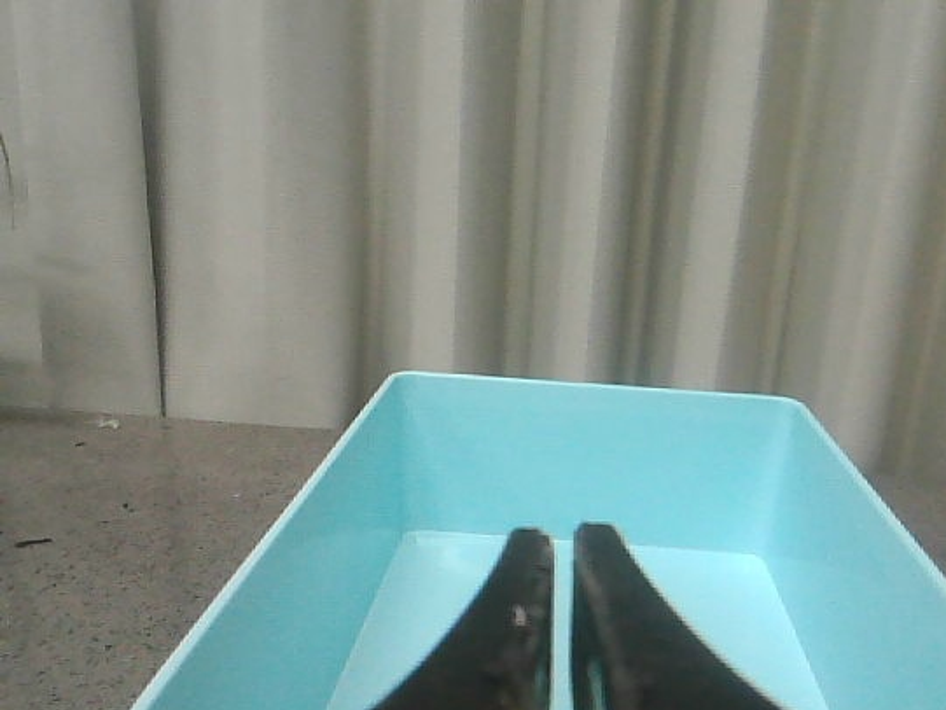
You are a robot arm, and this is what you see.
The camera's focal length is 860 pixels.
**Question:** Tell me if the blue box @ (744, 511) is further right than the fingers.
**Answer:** yes

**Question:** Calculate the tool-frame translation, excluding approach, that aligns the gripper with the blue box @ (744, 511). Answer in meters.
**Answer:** right: 0.115 m, down: 0.180 m

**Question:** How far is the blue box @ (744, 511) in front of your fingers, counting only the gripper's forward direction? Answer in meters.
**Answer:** about 0.358 m

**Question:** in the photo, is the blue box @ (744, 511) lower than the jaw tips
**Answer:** no

